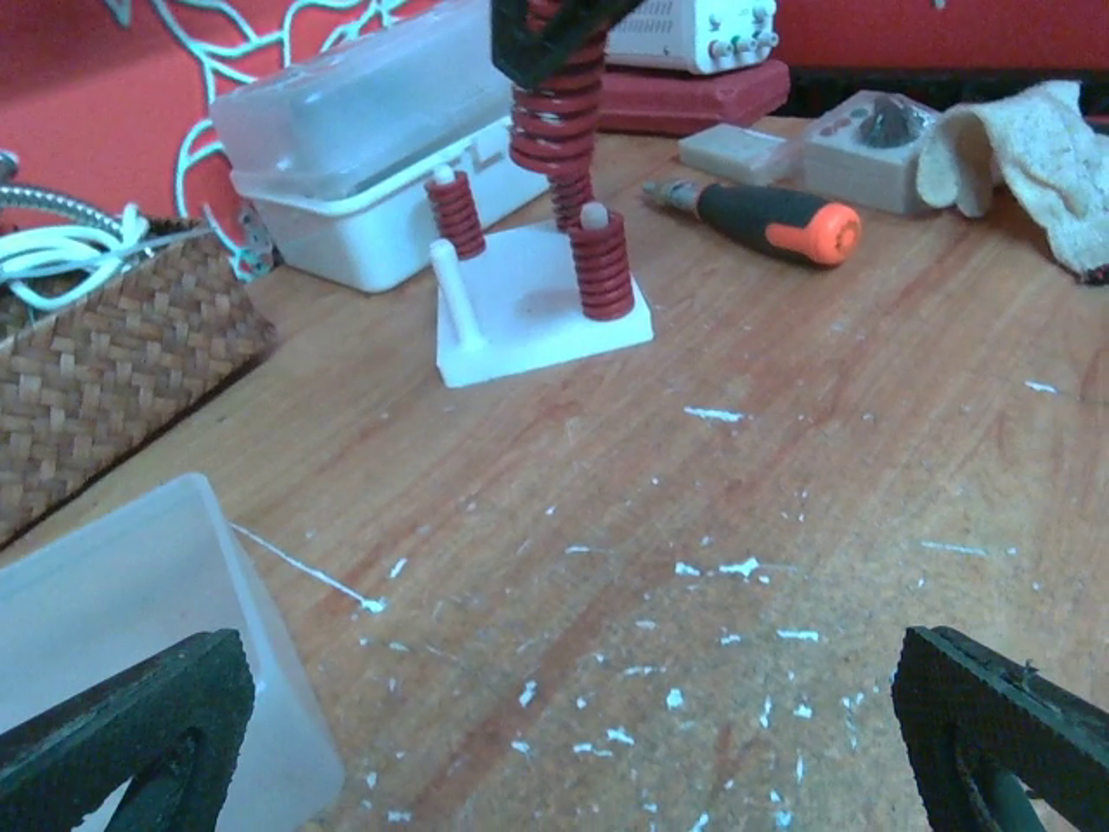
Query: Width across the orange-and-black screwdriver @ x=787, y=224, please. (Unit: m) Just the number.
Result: 0.037
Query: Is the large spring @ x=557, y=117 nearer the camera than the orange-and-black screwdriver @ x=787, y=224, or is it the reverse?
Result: large spring
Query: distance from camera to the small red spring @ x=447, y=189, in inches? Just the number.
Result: 17.1
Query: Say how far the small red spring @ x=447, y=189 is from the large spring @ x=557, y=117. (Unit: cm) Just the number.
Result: 23.5
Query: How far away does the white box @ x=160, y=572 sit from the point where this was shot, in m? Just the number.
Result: 0.249
